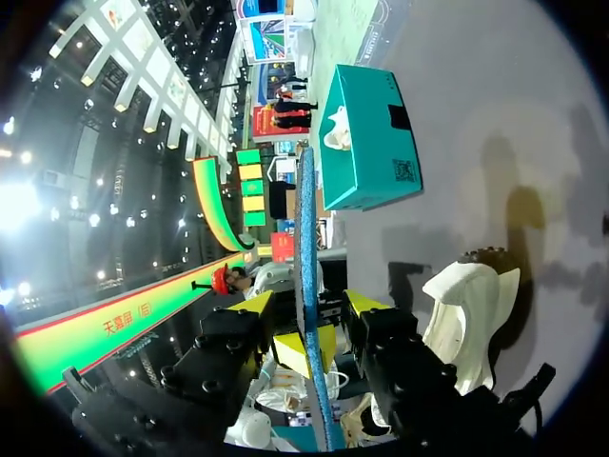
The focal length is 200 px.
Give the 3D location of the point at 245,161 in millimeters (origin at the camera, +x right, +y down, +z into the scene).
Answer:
(-2494, -2250, 7407)

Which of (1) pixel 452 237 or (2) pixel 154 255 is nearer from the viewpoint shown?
(1) pixel 452 237

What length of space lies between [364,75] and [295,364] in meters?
0.497

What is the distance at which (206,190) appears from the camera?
6.617 meters

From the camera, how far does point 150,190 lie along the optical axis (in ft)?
15.151

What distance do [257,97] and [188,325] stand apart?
8844 mm

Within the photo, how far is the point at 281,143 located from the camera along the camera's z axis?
24.264ft

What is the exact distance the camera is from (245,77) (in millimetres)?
7040

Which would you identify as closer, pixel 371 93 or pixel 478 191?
pixel 478 191

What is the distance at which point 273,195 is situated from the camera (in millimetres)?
5403

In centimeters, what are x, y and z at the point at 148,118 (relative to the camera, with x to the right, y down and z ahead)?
(-463.3, -290.8, 391.4)

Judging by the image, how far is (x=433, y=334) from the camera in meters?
0.187

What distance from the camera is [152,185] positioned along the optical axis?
15.363 ft

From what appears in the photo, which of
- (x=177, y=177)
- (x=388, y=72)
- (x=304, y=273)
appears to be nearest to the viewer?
(x=304, y=273)

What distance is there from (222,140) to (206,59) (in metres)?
3.781

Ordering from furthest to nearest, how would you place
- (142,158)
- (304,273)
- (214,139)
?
(214,139) → (142,158) → (304,273)

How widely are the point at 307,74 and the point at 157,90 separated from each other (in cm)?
482.1

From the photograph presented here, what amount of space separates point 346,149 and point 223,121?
8.620 meters

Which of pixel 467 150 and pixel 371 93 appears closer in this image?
pixel 467 150

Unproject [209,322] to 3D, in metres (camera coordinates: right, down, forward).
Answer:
(-0.044, 0.046, 0.074)

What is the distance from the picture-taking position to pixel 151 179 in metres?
4.619

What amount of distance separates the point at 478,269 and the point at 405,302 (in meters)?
0.305

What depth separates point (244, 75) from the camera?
6983 mm
